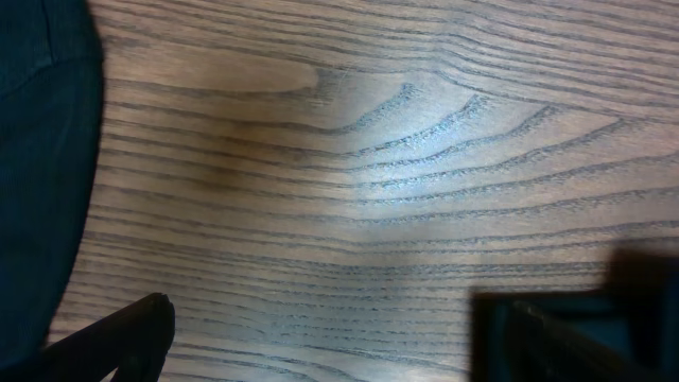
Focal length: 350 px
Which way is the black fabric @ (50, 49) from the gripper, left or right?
Left.
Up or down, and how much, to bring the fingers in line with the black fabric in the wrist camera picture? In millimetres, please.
Up: 64 mm.
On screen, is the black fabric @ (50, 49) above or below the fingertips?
Above.
